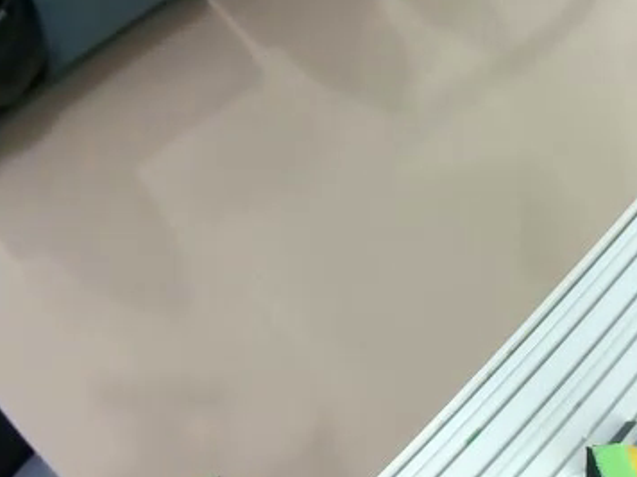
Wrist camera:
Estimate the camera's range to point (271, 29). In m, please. 0.473 meters
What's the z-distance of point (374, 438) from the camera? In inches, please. 16.9 inches
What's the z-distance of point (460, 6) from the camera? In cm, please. 50.0 centimeters
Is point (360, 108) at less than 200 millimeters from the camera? No
